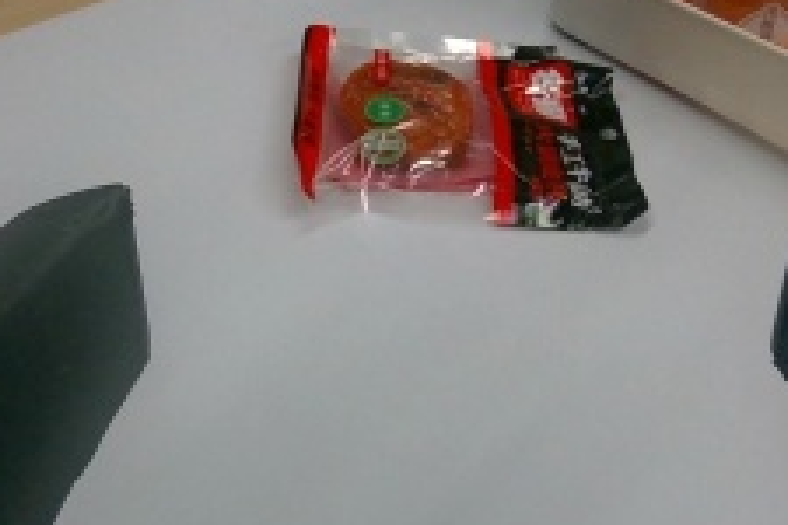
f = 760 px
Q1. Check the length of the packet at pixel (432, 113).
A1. Around 15.1 cm, longest side.

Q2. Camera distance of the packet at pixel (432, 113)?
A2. Estimated at 33.3 cm.

